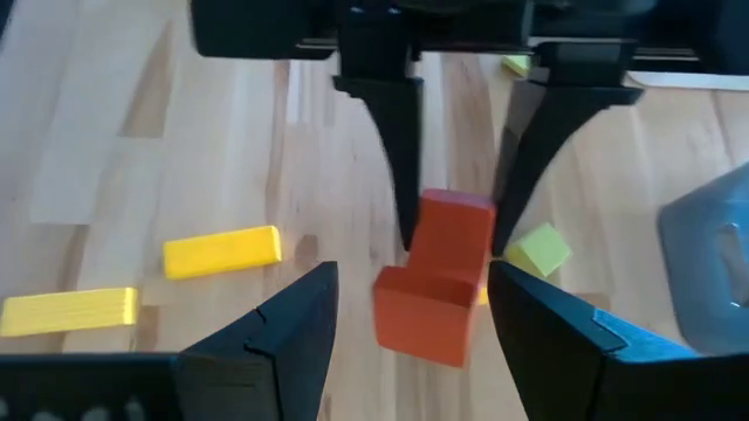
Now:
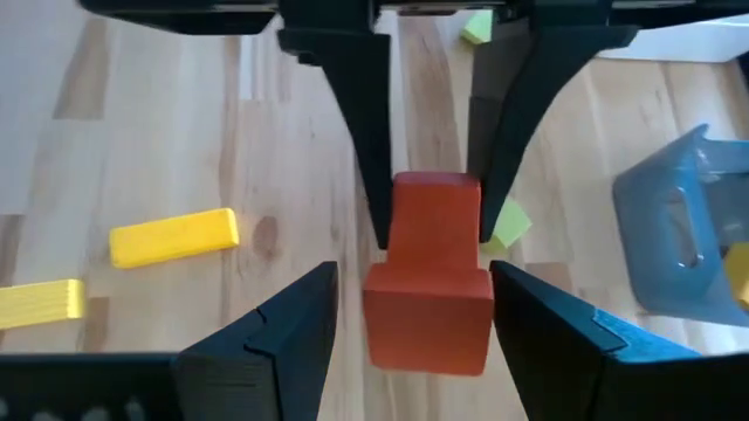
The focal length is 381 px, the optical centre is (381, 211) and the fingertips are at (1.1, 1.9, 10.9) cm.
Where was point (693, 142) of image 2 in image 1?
[746, 174]
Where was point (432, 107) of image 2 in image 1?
[472, 131]
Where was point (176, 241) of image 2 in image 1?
[223, 255]
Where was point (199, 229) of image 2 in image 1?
[244, 245]
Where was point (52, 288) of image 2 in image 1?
[110, 295]
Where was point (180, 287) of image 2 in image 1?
[225, 299]
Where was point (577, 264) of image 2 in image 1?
[619, 296]
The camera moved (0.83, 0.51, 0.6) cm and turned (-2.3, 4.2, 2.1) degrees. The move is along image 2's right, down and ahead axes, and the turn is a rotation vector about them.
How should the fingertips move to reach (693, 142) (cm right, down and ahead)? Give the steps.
Match in image 1: (746, 174)
Lens distortion: small
With the camera's turn undone = (746, 174) rotated by (2.3, -4.2, -2.1) degrees = (696, 149)
Shift in y = 149 - 142 = 7 px, too small to triangulate
Estimated depth ≈ 26.0 cm
Right of the camera ≈ 21.5 cm
Down from the camera ≈ -4.8 cm
Offset = (right, down, depth) - fingertips = (21.5, -4.8, 26.0) - (1.1, 1.9, 10.9) = (20.4, -6.7, 15.1) cm
Between the fingers? no
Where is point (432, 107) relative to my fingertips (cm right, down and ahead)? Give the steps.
Match in image 1: (472, 131)
Lens distortion: small
With the camera's turn undone = (472, 131) rotated by (2.3, -4.2, -2.1) degrees = (440, 113)
Shift in x = 440 - 432 = 8 px, too small to triangulate
Estimated depth ≈ 32.4 cm
Right of the camera = (x - centre x) * depth / focal length = (432 - 381) * 32.4 / 381 = 4.3 cm
Down from the camera = (y - centre y) * depth / focal length = (107 - 211) * 32.4 / 381 = -8.8 cm
Offset = (right, down, depth) - fingertips = (4.3, -8.8, 32.4) - (1.1, 1.9, 10.9) = (3.2, -10.7, 21.5) cm
Between the fingers? no
